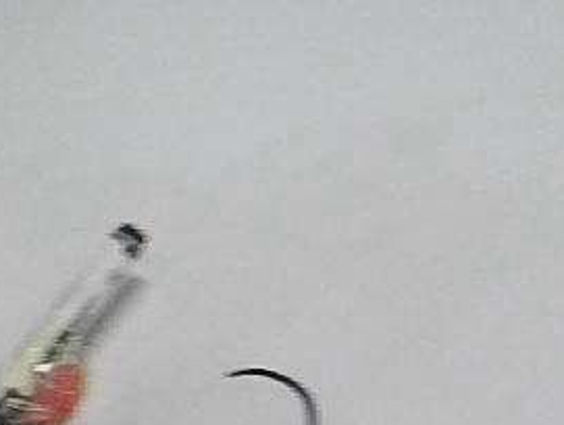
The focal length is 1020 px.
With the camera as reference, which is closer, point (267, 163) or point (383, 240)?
point (383, 240)

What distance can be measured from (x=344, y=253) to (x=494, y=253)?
57 mm

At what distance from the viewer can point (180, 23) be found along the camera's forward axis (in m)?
0.53

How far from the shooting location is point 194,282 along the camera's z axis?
0.41 meters

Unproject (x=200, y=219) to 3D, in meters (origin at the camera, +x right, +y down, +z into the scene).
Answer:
(-0.035, 0.003, 0.437)

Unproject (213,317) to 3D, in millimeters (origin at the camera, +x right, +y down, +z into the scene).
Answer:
(-27, 41, 399)

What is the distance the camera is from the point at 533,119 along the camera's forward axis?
1.289 feet

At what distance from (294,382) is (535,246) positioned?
94mm

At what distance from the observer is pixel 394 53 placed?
0.45 metres

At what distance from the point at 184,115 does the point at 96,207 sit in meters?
0.06

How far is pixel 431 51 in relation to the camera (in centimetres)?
43.9

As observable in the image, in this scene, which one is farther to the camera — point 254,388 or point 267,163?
point 267,163

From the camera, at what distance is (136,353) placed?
0.40m

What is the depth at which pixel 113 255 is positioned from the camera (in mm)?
403

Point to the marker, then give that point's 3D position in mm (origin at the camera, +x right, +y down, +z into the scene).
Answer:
(36, 376), at (-95, 64, 388)

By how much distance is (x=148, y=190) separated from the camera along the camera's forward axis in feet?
1.52

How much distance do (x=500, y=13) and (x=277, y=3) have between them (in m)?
0.12

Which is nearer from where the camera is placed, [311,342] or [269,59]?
[311,342]
